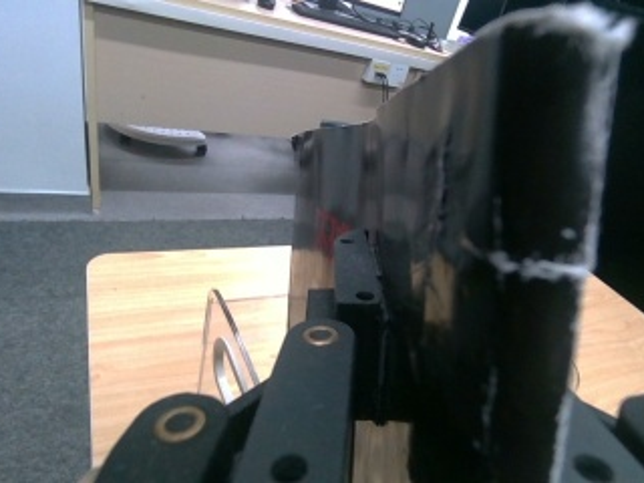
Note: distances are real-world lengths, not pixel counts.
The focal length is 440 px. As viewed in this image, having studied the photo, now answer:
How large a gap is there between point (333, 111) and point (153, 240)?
811 millimetres

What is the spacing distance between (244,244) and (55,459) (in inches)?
34.61

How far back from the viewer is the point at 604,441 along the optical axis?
0.05 metres

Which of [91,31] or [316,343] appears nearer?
[316,343]

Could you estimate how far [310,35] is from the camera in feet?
4.80

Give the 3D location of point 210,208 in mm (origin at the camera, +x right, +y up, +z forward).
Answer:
(-438, 130, 1732)

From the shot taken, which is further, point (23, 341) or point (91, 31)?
point (91, 31)

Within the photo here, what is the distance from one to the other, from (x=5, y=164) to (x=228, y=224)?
28.16 inches

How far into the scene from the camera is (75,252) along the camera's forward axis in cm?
135.7

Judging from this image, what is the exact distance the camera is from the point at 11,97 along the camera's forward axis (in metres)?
1.26

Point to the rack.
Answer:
(220, 349)

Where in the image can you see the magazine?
(481, 250)

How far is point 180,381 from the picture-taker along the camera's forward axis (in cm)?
39.2

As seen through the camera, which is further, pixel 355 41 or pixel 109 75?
pixel 355 41

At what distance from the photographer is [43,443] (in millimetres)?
887

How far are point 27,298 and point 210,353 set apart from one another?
3.663ft

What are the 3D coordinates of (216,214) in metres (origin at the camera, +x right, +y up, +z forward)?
(-0.409, 0.105, 1.709)

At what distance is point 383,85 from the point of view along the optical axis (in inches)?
65.82

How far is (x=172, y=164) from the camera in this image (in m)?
1.94
